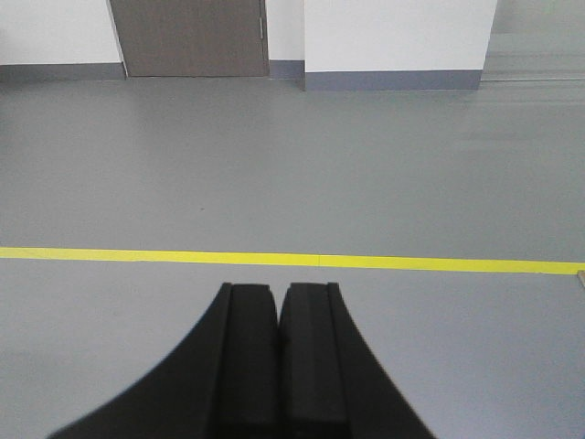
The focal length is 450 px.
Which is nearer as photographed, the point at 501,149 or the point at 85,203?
the point at 85,203

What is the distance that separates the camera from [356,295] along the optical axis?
1273 millimetres

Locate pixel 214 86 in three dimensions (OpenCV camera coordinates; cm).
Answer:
(-40.5, -67.3, 271.4)

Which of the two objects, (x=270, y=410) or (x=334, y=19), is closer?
(x=270, y=410)

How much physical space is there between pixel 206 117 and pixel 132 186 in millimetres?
671

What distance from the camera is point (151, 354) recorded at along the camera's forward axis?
114.6 centimetres

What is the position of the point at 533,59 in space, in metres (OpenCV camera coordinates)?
(1.361, -0.752, 2.468)

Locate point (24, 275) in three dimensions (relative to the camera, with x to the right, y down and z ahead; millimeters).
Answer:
(-800, 239, 1414)

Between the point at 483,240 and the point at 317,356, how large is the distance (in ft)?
4.853

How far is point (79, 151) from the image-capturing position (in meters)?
2.100

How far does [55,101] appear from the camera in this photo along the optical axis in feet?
8.718

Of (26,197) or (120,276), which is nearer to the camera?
(120,276)

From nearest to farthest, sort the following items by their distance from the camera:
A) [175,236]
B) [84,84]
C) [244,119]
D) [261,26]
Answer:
[175,236] < [244,119] < [261,26] < [84,84]

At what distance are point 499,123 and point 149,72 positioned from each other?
2.046 metres

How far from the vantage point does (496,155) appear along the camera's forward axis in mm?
1869

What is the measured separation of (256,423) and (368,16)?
8.077ft

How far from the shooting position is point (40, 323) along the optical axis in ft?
4.105

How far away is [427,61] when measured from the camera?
2.402 metres

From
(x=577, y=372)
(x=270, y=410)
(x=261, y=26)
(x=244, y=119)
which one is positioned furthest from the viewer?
(x=261, y=26)

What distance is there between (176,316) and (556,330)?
3.224 ft

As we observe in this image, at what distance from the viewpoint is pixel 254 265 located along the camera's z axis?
139.7 centimetres

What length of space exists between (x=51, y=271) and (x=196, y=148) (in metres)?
0.852

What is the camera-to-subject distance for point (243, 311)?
13.6cm
